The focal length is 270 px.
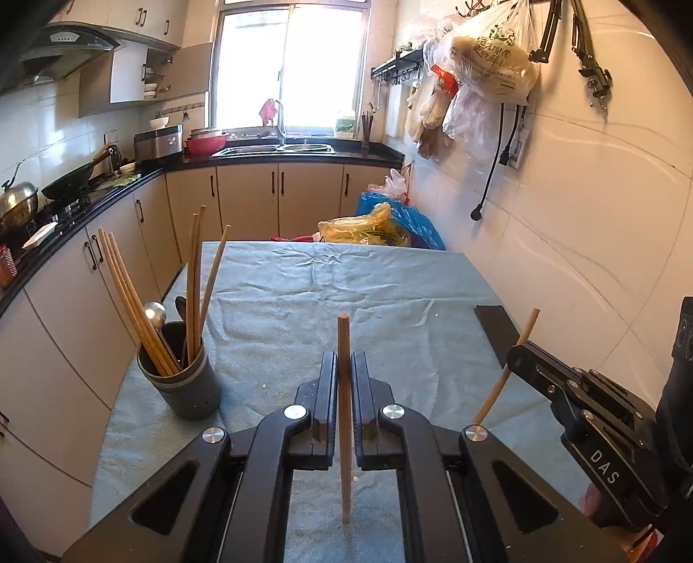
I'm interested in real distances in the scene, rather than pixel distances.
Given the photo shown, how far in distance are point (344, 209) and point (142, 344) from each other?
1.458m

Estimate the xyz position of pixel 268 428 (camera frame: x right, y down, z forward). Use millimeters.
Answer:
(-22, 40, 68)

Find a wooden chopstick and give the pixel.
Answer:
[344,390]

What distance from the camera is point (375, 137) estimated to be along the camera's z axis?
173.5 cm

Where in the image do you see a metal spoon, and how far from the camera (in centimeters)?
[155, 313], 25.5 centimeters

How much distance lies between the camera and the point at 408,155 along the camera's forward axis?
1.318 metres

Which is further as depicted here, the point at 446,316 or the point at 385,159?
the point at 385,159

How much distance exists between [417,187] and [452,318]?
953 millimetres

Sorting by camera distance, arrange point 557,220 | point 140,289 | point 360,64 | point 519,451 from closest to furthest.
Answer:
1. point 519,451
2. point 557,220
3. point 140,289
4. point 360,64

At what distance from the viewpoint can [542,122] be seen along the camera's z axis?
0.417 meters

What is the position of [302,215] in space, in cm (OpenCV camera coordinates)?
(-25.0, -45.0, 155.9)

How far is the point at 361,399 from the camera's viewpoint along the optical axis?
0.273 ft

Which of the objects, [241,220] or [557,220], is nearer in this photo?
[557,220]

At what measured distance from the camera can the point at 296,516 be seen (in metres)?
0.196

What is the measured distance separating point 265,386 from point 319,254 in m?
0.352

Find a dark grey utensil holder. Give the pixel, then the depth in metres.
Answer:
(182, 381), 0.220 metres

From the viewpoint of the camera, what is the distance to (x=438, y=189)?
1.013m

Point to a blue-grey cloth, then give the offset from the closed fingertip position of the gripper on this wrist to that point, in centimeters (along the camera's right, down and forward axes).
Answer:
(347, 282), offset (0.6, -5.1, 40.4)

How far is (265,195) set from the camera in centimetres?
144.8

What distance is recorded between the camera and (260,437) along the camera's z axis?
0.063 m

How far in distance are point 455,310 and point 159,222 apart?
1.588 metres
